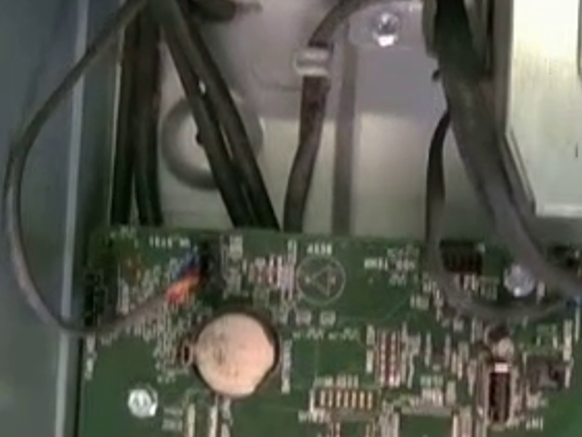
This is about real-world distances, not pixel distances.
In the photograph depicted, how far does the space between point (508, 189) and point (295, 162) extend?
0.310 feet

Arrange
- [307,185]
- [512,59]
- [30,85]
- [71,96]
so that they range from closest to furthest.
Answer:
[512,59] → [30,85] → [71,96] → [307,185]

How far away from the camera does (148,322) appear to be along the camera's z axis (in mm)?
217

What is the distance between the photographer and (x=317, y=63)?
0.726 ft

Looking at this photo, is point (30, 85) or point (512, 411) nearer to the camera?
point (30, 85)

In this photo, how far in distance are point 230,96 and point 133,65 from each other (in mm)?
29

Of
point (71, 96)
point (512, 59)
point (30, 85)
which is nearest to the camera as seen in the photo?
point (512, 59)

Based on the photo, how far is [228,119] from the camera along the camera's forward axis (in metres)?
0.223

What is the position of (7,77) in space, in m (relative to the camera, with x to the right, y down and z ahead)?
(-0.058, -0.029, 0.173)

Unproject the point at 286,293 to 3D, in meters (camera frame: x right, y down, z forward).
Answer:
(-0.001, 0.019, 0.213)

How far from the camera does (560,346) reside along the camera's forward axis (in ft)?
0.674

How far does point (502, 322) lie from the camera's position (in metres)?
0.206

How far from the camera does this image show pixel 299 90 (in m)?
0.229

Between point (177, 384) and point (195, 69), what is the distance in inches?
3.23

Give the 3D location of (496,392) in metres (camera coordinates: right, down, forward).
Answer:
(0.049, 0.042, 0.196)

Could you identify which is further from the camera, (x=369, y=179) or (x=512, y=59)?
(x=369, y=179)

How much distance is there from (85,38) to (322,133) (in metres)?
0.066

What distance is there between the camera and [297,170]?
8.78 inches

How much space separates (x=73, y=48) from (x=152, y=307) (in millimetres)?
66

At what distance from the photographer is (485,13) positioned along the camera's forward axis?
0.142 m

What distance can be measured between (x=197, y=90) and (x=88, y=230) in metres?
0.046

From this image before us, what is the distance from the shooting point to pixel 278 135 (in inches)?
9.02
